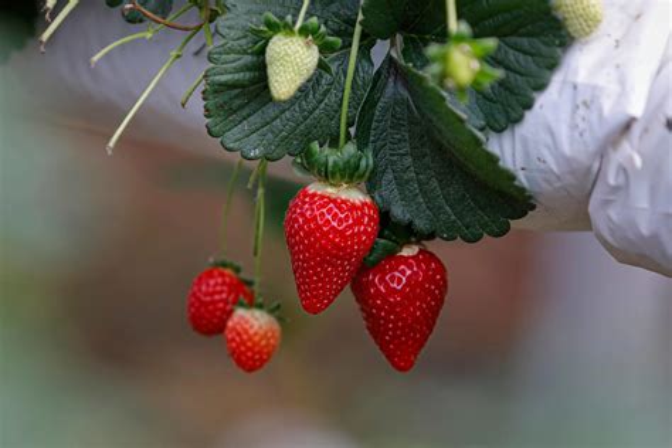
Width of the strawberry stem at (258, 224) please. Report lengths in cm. 0.3
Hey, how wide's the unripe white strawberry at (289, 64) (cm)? 2.1
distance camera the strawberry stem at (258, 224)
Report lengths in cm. 58.6
